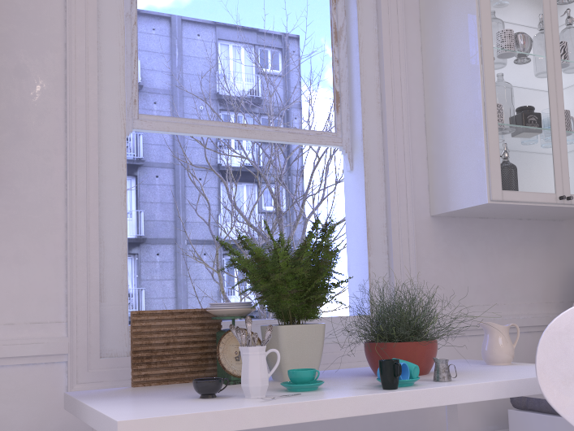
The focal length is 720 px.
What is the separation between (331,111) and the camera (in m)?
3.22

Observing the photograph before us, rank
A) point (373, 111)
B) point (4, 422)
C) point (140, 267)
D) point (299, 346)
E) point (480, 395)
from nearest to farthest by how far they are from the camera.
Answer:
point (480, 395)
point (299, 346)
point (4, 422)
point (373, 111)
point (140, 267)

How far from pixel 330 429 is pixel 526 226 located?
4.60ft

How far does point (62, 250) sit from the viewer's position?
2.51 m

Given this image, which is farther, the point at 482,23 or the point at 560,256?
the point at 560,256

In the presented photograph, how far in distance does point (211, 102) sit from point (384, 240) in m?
0.94

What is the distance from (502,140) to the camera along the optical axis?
2.92m

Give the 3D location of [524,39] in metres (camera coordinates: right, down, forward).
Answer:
(1.01, -0.75, 3.04)

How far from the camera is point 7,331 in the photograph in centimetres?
240

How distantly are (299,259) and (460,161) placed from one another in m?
1.15

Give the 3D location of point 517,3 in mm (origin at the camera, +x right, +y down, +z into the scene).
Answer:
(982, -900, 3052)

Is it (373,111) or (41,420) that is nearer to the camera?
(41,420)

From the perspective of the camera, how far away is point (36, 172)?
251 centimetres

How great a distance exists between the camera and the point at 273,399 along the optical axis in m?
1.77

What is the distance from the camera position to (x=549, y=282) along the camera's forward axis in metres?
3.45

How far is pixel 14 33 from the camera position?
2.54 metres

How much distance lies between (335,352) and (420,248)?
62 centimetres

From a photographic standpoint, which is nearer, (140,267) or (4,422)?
(4,422)

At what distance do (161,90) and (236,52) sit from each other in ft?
1.25

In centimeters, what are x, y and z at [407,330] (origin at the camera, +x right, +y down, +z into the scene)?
(39, 37, 230)

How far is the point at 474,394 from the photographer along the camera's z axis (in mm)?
1931

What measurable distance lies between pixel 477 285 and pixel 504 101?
853 millimetres

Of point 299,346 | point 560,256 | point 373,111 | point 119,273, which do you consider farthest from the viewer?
point 560,256
